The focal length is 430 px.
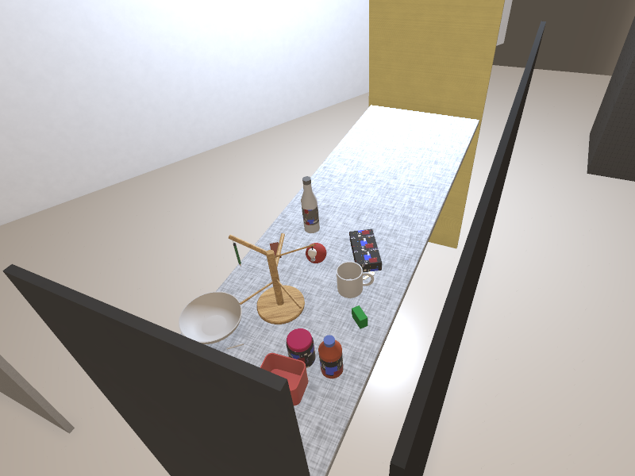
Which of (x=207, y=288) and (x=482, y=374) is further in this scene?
(x=207, y=288)

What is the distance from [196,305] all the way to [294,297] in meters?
0.32

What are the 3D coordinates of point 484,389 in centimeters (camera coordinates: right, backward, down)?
(80.5, -208.4, 72.9)

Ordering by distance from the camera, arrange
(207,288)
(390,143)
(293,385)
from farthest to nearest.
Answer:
(207,288)
(390,143)
(293,385)

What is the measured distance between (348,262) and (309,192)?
0.31 metres

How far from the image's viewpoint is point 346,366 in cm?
122.0

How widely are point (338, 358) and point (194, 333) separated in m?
0.47

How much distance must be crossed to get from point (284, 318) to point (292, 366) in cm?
19.1

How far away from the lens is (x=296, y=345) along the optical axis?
1.17 meters

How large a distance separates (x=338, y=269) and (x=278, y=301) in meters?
0.22

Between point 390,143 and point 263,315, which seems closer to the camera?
point 263,315

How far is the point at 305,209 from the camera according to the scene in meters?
1.57

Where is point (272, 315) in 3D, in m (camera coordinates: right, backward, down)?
(-0.141, -1.356, 0.243)

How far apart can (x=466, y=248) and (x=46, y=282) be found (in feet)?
2.62

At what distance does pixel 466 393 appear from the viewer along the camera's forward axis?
207.6 cm

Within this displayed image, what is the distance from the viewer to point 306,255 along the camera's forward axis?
4.938ft

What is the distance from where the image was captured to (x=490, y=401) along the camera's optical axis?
6.678 feet

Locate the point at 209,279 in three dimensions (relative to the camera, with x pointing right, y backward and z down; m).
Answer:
(-0.688, -2.765, 0.266)

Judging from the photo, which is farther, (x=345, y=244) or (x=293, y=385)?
(x=345, y=244)

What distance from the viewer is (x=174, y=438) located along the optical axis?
1092mm

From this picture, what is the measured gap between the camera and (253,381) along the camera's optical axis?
2.006 feet

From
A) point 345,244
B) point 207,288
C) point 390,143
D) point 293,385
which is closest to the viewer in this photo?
point 293,385

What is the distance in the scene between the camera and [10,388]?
1.96 m
